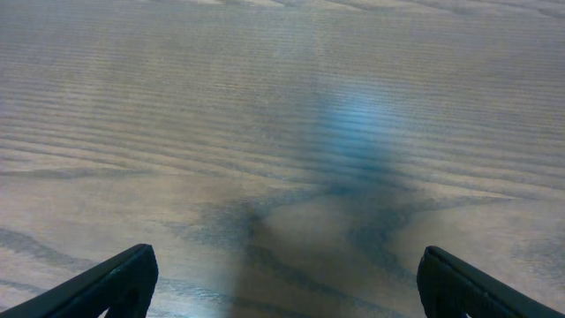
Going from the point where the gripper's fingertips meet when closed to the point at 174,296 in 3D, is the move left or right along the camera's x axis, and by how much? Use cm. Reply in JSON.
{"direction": "left", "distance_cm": 6.5}

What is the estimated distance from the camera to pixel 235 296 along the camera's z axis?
0.554 feet

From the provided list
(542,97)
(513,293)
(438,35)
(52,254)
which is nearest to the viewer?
(513,293)

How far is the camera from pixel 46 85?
0.782ft

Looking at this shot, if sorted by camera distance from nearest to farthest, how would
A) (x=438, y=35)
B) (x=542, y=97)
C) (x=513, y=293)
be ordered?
1. (x=513, y=293)
2. (x=542, y=97)
3. (x=438, y=35)

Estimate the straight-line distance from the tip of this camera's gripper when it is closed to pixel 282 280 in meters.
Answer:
0.086

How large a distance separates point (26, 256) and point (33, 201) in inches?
1.46

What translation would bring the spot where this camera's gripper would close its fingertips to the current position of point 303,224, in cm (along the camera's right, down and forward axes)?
(1.3, 0.8, 9.1)

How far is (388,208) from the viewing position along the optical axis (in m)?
0.189

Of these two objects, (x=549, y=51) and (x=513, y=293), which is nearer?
(x=513, y=293)

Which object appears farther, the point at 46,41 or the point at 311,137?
the point at 46,41

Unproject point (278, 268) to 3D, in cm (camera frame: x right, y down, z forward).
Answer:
(-0.4, 6.7, 17.5)

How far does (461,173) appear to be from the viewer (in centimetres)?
19.9

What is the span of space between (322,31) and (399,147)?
0.419 feet

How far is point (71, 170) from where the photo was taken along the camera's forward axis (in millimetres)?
204

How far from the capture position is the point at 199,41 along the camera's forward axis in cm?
25.6

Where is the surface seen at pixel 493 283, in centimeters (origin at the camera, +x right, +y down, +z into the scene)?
(5.0, 3.0, 6.8)

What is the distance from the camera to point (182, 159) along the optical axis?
207mm

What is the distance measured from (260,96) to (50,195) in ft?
0.542

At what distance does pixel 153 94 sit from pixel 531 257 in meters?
0.289

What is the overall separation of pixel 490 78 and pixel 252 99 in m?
0.196

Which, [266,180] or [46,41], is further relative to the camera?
[46,41]

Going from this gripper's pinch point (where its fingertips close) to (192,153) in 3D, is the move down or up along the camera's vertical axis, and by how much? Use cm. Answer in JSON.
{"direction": "up", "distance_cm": 3.8}

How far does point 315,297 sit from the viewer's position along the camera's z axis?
168mm

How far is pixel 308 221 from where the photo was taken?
18.7 cm

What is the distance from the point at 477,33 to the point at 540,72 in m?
0.060

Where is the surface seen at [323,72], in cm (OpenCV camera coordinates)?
(3.2, -7.2, 23.8)
